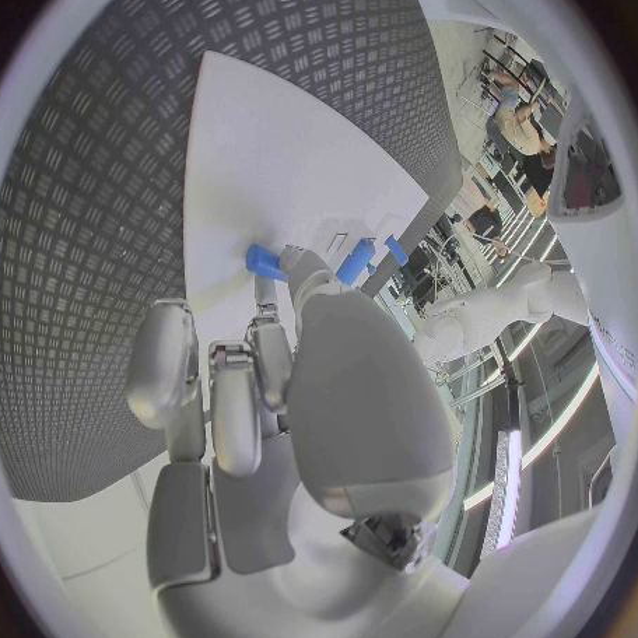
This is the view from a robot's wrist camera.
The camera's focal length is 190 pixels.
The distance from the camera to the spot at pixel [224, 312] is 14cm.
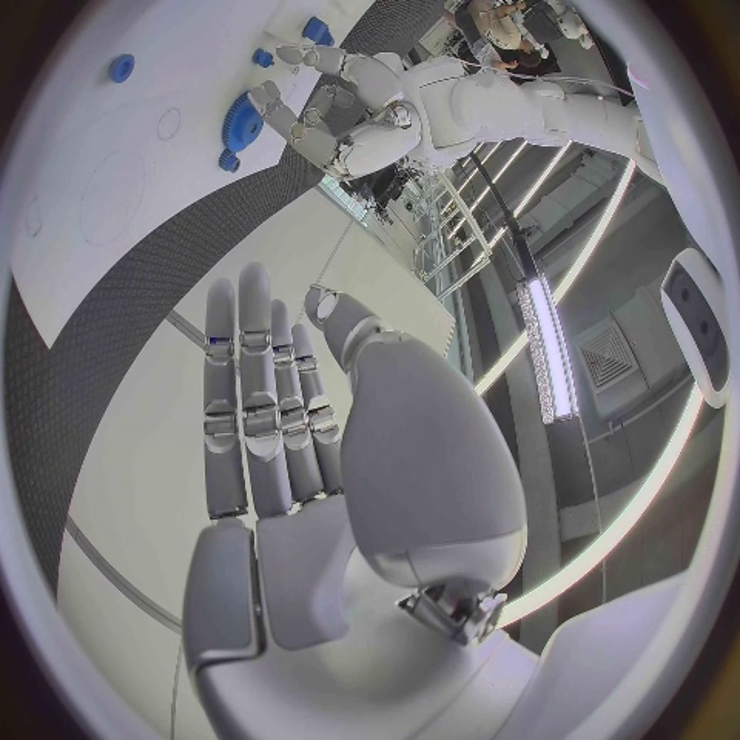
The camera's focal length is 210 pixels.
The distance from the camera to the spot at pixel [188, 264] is 22cm.
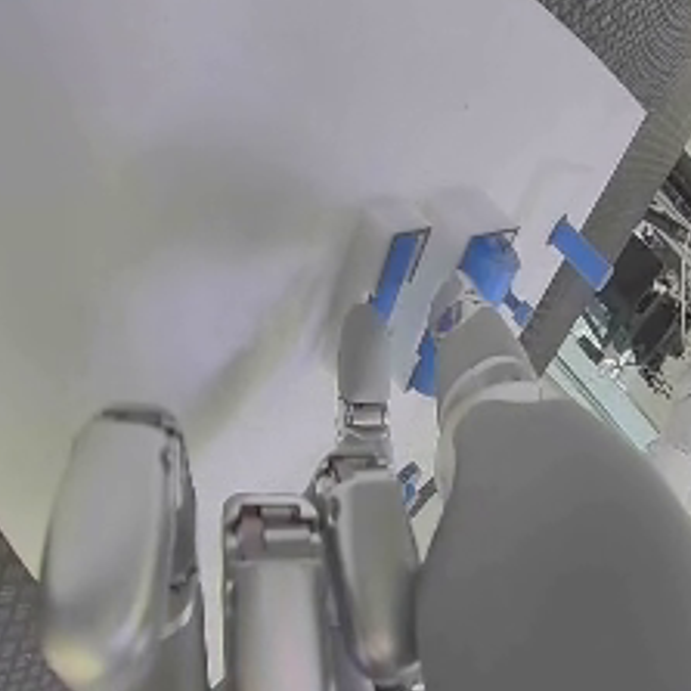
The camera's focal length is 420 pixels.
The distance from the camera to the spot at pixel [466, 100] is 13cm.
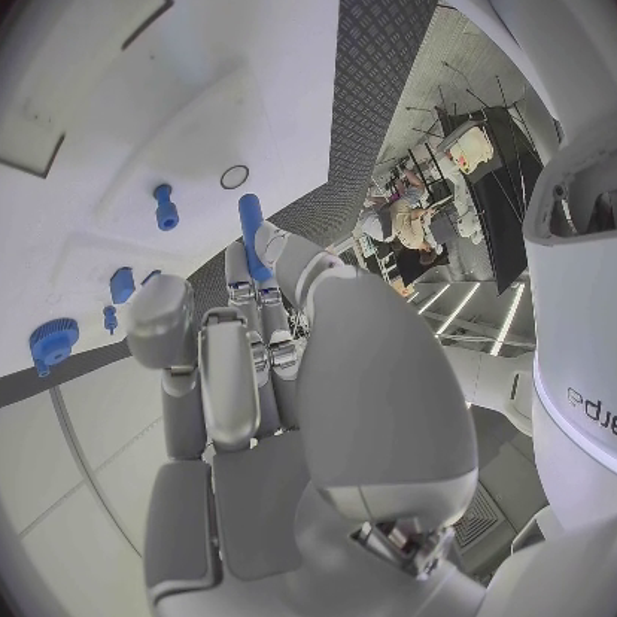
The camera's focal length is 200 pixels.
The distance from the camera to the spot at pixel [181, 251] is 17cm.
